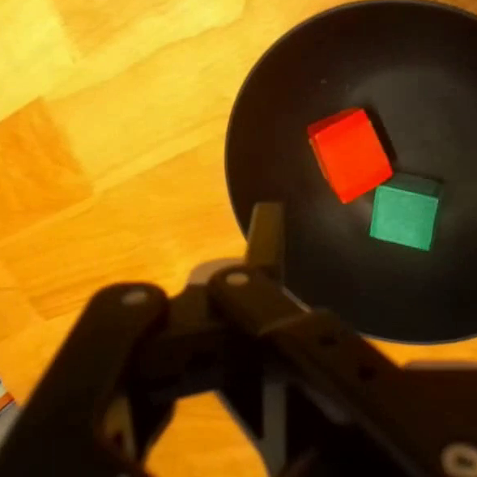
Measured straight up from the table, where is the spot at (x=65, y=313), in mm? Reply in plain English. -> It's 0 mm up.
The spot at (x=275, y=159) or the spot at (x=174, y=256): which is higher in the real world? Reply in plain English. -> It's the spot at (x=275, y=159).
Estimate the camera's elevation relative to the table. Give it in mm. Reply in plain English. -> The camera is at 318 mm.
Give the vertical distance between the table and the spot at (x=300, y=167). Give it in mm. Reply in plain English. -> Its height is 17 mm.
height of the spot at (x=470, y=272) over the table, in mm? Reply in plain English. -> Its height is 24 mm.
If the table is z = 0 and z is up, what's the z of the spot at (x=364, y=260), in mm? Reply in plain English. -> It's 17 mm up.
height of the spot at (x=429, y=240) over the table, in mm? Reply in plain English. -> Its height is 21 mm.
